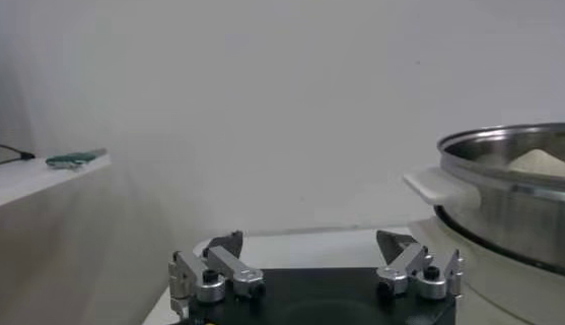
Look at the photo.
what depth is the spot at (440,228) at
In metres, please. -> 0.336 m
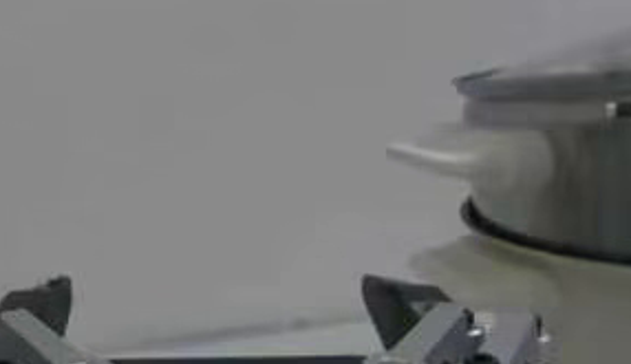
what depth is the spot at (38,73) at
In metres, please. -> 0.626 m
